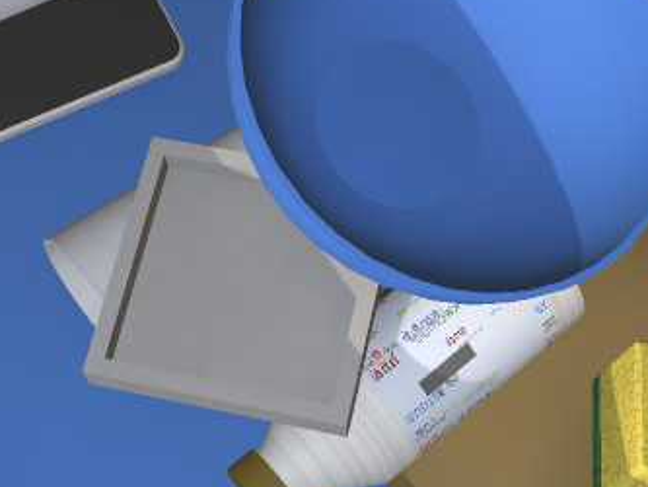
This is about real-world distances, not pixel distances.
Please compute the straight-line distance between the point at x=555, y=318 and the point at x=265, y=400.
About 5.0 inches, straight-line.
Estimate the true distance between the point at x=90, y=86 and the point at x=466, y=425.
Estimated: 9.6 inches.
Estimate depth: the point at x=466, y=425.
I'd estimate 27.4 inches.
